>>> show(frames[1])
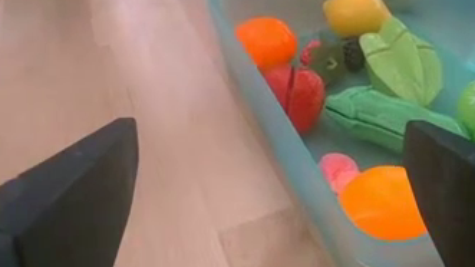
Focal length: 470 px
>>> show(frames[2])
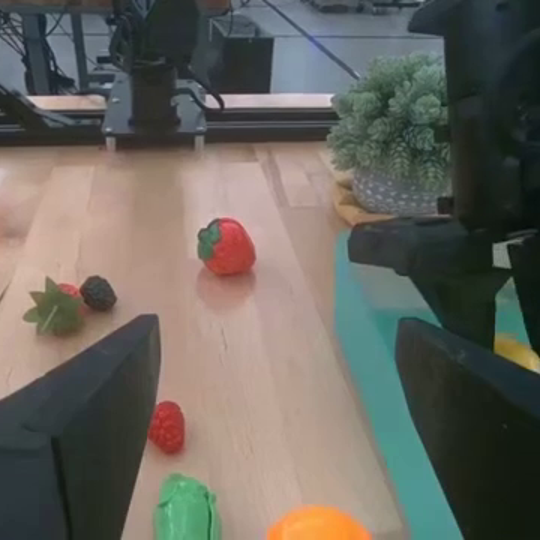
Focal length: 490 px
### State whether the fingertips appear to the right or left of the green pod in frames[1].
Left.

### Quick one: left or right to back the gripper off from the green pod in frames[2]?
Right.

